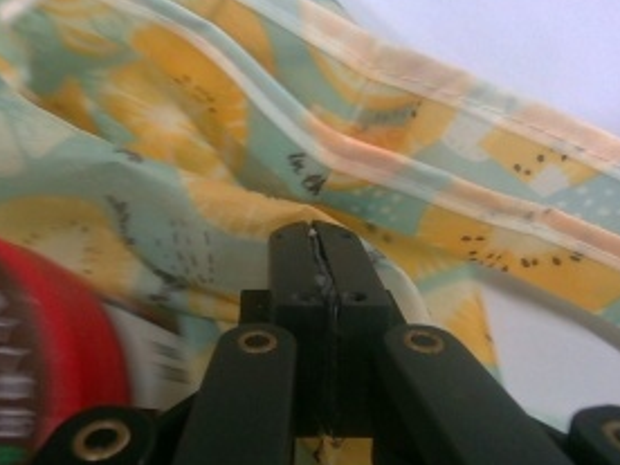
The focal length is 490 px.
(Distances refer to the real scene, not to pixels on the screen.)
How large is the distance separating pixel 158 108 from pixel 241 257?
5.9 cm

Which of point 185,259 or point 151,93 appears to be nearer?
point 185,259

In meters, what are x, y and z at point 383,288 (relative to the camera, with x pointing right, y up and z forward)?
(0.012, -0.009, 0.081)

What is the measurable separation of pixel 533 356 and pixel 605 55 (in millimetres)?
97

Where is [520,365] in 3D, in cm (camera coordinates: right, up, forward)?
(4.9, -3.1, 11.8)

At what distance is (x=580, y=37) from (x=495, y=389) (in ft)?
0.456

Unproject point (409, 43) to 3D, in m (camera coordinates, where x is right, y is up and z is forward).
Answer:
(0.033, 0.063, 0.166)

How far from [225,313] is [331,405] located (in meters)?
0.032

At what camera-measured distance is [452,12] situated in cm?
16.9

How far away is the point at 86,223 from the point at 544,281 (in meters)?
0.097

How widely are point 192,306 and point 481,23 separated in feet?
0.440

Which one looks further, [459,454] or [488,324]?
[488,324]

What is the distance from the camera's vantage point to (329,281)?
0.082 metres

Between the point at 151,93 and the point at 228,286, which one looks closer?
the point at 228,286

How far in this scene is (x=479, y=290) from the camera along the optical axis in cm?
10.7

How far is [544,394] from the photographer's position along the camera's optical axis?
12.2cm

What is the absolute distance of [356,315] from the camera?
0.076m

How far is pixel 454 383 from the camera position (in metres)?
0.063

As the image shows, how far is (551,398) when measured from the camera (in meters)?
0.121

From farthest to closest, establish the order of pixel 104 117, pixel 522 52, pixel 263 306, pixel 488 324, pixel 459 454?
pixel 522 52, pixel 104 117, pixel 488 324, pixel 263 306, pixel 459 454

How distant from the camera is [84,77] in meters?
0.132

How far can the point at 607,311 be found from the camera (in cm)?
11.1

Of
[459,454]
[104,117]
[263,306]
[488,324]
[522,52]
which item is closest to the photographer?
[459,454]
